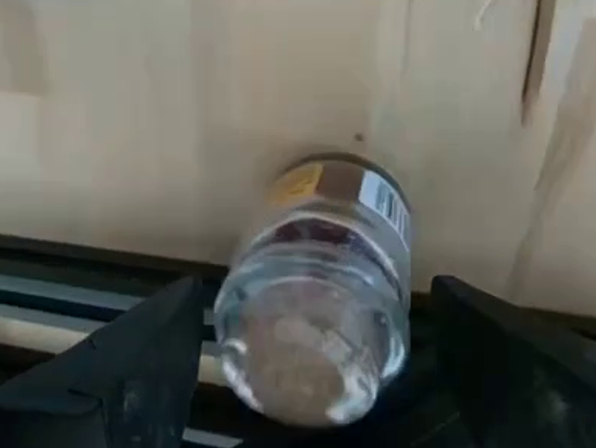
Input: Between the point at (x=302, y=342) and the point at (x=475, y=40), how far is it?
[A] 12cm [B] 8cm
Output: B
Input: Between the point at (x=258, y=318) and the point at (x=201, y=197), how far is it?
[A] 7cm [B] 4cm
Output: A
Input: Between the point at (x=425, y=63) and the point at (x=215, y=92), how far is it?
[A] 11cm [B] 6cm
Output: B
